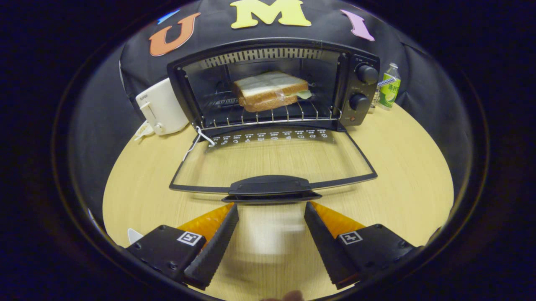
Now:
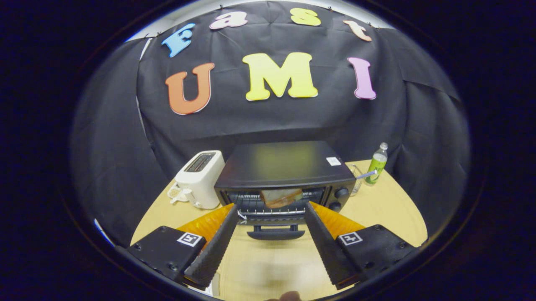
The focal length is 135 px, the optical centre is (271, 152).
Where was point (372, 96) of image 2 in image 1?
[373, 39]
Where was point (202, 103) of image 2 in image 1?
[183, 39]
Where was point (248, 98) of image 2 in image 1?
[232, 25]
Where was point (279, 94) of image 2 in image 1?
[268, 21]
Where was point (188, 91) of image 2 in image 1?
[170, 35]
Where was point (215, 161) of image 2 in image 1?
hidden
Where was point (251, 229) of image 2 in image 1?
[223, 155]
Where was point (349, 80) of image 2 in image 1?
[346, 21]
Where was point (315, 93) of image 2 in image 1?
[309, 23]
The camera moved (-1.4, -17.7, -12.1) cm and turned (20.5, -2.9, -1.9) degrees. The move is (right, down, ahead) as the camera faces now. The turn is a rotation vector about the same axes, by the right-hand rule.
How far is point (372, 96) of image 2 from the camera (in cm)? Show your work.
In image 1: (373, 39)
Lens distortion: too large to triangulate
Depth by eye ≈ 54.1 cm
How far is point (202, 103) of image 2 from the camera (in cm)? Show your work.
In image 1: (183, 39)
Lens distortion: too large to triangulate
Depth by eye ≈ 55.8 cm
